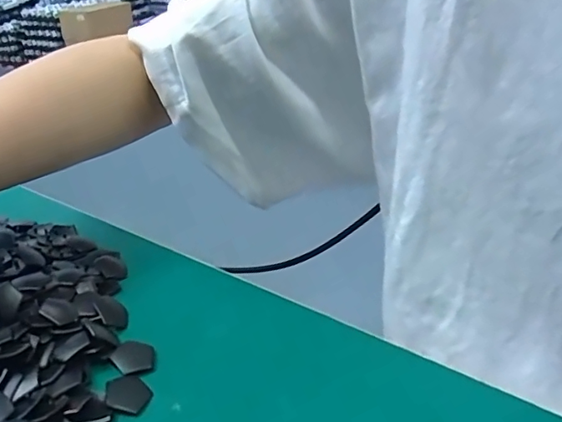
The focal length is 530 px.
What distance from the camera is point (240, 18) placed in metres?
0.270

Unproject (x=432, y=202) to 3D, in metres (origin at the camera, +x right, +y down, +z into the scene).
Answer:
(0.064, -0.004, 0.242)

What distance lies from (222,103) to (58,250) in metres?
0.130

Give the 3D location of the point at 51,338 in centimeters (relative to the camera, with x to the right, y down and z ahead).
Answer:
(-10.4, 5.8, 22.7)

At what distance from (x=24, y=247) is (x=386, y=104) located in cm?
21.4

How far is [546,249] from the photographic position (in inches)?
9.40

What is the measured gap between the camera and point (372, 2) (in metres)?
0.243

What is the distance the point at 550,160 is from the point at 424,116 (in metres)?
0.049

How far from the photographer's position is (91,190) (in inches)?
16.26

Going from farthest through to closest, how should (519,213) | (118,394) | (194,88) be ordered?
(194,88)
(519,213)
(118,394)

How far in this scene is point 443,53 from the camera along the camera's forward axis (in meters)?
0.223

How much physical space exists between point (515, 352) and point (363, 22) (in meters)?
0.161

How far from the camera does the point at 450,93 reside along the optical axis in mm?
228

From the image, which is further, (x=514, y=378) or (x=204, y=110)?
(x=204, y=110)

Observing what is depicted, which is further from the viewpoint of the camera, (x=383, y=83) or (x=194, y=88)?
(x=194, y=88)

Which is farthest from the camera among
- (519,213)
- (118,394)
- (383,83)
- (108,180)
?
(108,180)

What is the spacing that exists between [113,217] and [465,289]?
0.948 feet

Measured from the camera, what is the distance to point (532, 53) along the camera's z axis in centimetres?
21.2

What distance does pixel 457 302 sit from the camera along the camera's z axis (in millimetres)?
251

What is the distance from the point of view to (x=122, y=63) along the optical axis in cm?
30.6

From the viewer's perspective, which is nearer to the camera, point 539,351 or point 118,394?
point 118,394

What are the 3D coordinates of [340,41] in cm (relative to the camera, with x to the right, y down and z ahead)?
(2.8, -8.3, 26.3)

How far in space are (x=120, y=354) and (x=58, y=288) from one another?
0.055 m
